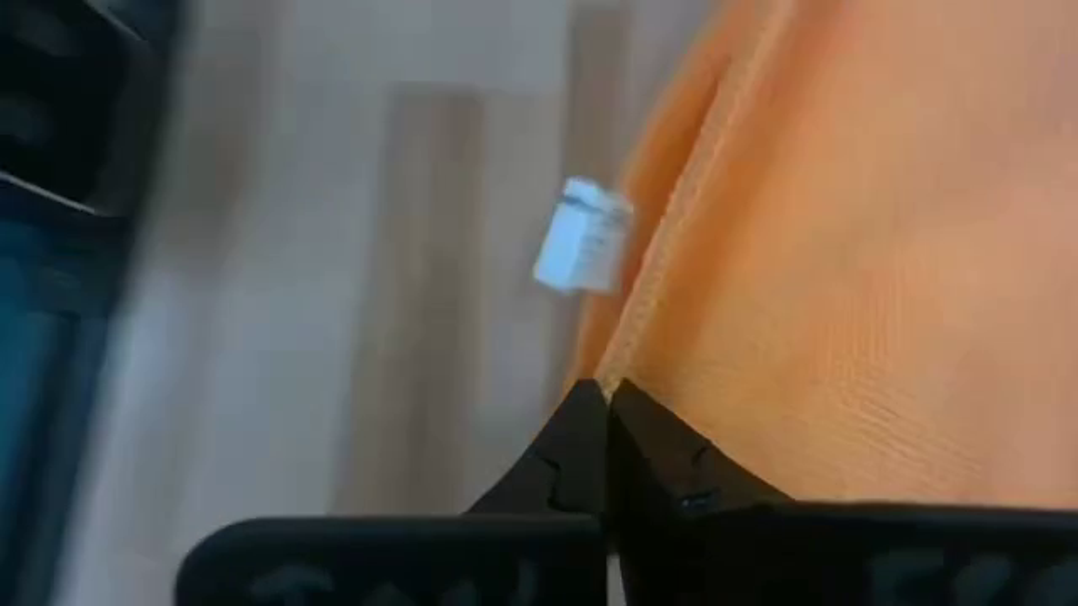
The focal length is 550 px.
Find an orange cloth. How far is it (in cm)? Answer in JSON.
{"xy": [839, 318], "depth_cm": 12.0}
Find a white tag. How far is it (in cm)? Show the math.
Location: (578, 263)
Opposite edges: (569, 292), (607, 191)
Size in the image = √((607 - 569)² + (292 - 191)²) = 108 px
Real size ≈ 2.4 cm
Depth = focal length · real size / size in the image = 550 · 2.4 / 108 = 12.2 cm
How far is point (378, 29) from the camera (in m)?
0.140
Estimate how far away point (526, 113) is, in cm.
13.3
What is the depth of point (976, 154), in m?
0.128
